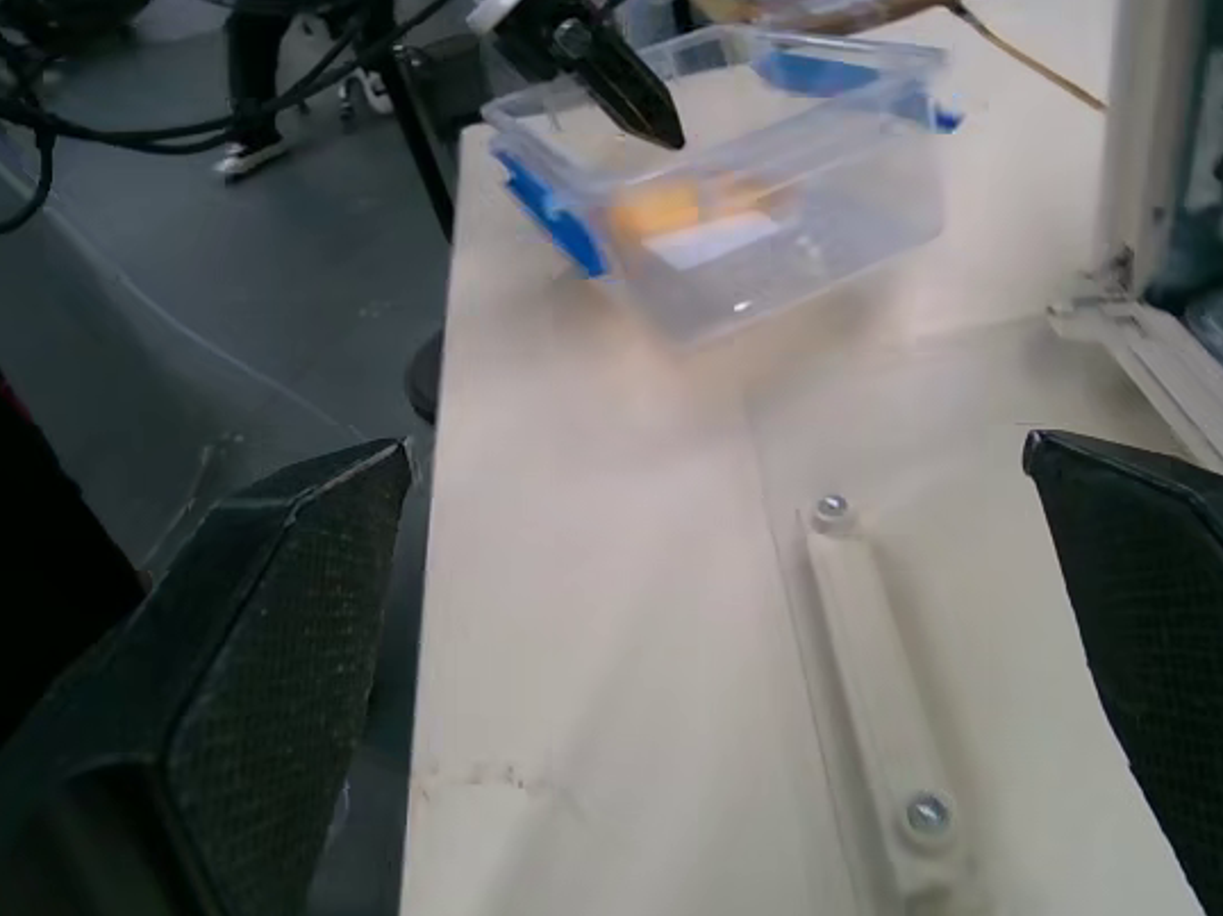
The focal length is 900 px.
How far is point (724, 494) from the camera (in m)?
0.334
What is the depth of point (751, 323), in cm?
38.2
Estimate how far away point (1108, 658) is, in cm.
8.5
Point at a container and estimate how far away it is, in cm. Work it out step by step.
Location: (801, 182)
Opposite edges: (550, 236), (931, 107)
Apparent span = √((931 − 550)² + (236 − 107)²) = 402 px
Real span ≈ 16.5 cm
Distance = focal length × real span ÷ apparent span = 900 × 16.5 ÷ 402 = 36.9 cm
